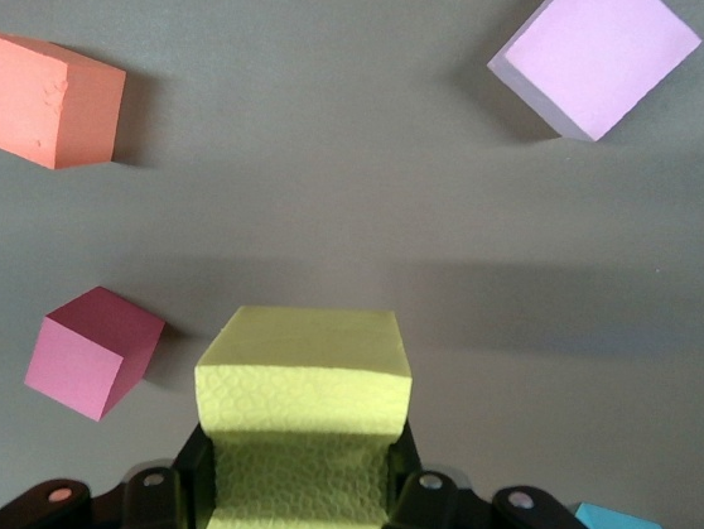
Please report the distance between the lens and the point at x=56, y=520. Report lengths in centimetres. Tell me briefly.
10cm from the camera.

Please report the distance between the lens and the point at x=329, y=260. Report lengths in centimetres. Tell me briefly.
34cm from the camera.

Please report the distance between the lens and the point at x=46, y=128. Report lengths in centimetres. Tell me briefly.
27cm from the camera.

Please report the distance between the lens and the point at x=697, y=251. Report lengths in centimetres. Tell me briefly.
31cm from the camera.

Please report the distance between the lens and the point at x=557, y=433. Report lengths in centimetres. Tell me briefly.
36cm from the camera.

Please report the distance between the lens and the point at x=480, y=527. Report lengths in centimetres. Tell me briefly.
11cm from the camera.

